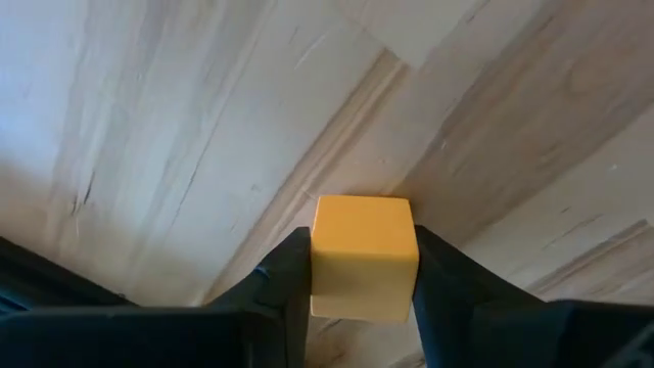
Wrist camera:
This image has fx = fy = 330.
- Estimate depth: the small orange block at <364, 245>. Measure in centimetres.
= 8.6
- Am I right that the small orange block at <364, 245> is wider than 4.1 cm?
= no
